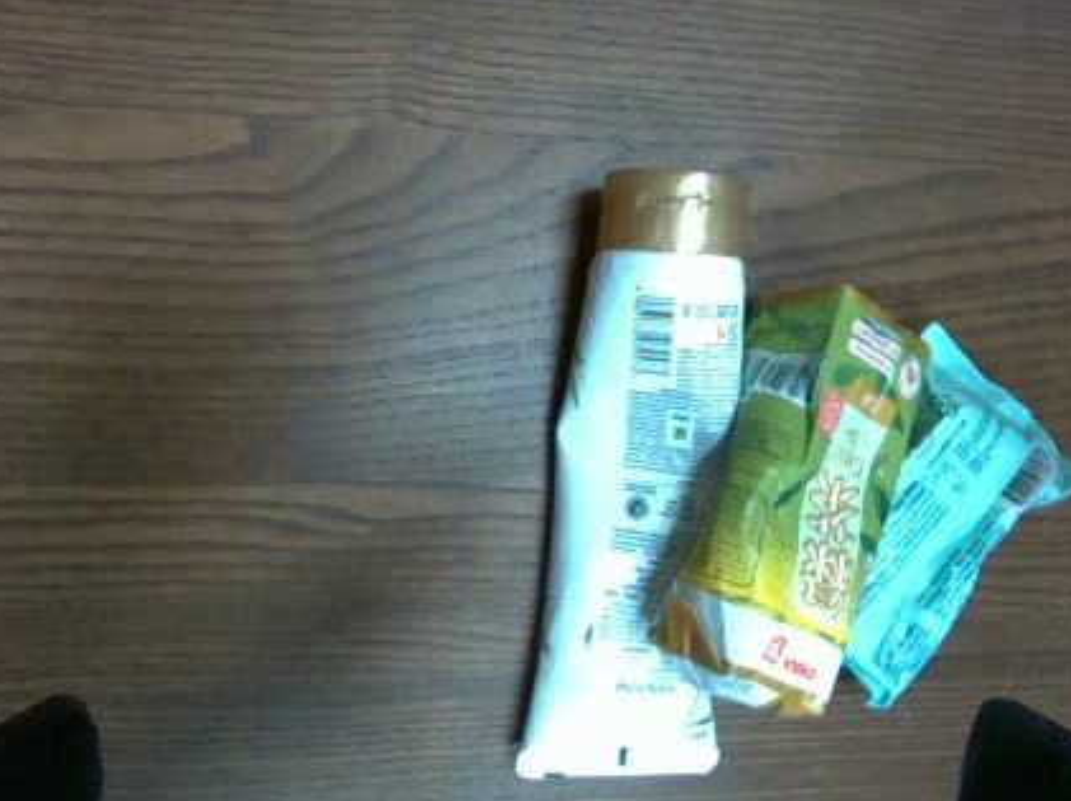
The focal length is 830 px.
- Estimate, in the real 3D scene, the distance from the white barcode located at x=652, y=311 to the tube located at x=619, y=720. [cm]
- 14 cm
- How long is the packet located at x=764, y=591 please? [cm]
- 13 cm
